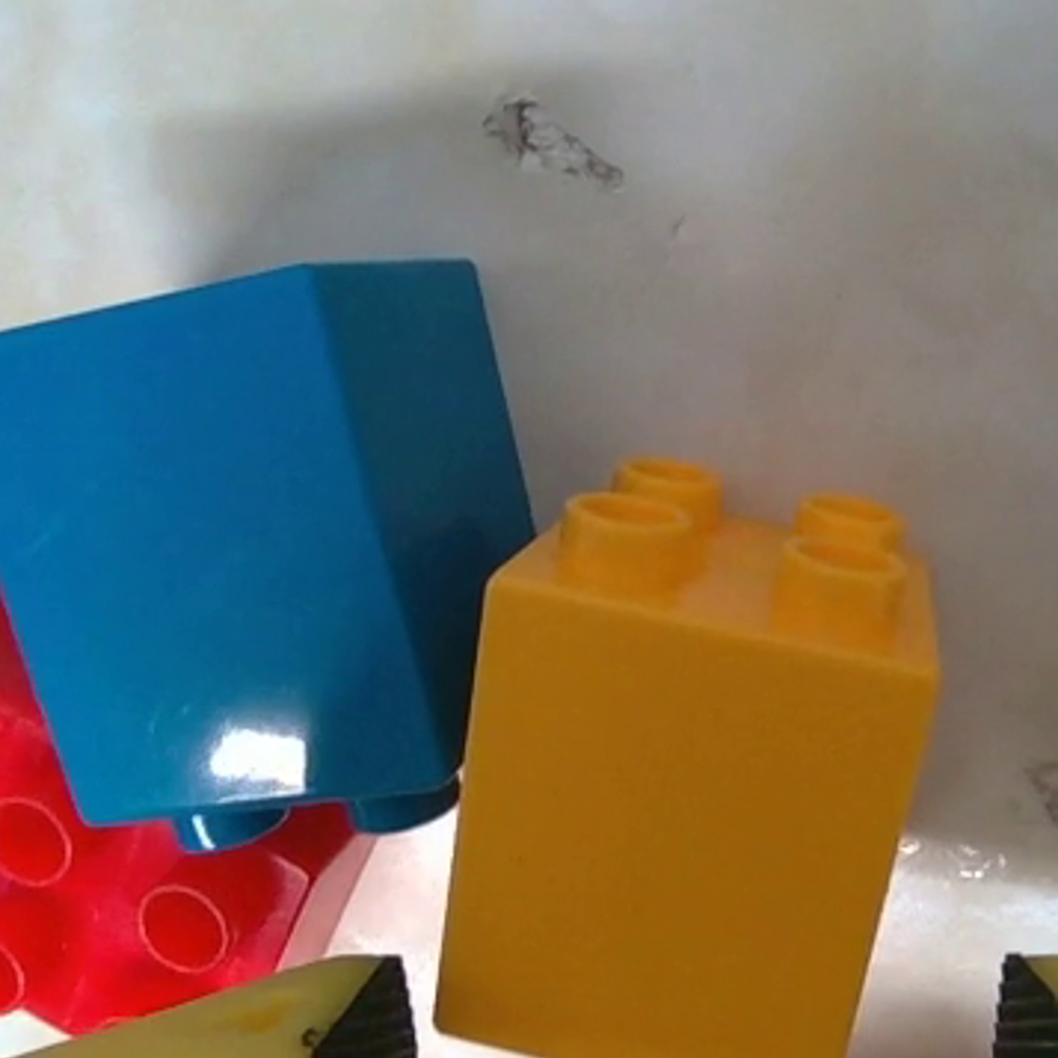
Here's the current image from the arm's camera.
If the photo were rotated 360 degrees, which side would the yellow brick at <709, 686> end up on, left or right? -> right
If a person looks straight into the lens, is the blue brick at <247, 493> on their left side relative to the yellow brick at <709, 686>? -> no
Zoomed in at the bottom of this image and scrolling up, which of the yellow brick at <709, 686> or the blue brick at <247, 493> comes into view first? -> the yellow brick
